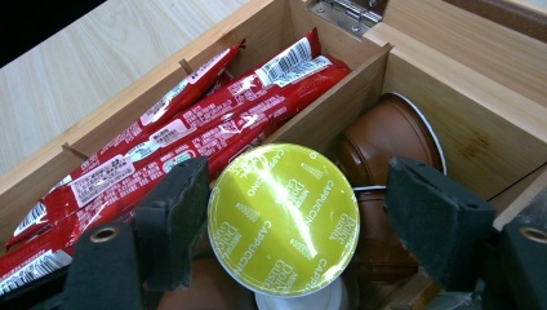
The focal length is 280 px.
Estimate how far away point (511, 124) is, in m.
0.093
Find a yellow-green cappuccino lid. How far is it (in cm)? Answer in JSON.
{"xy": [284, 207], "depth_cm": 9.7}
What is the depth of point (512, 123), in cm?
9.2
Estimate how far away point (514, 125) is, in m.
0.092
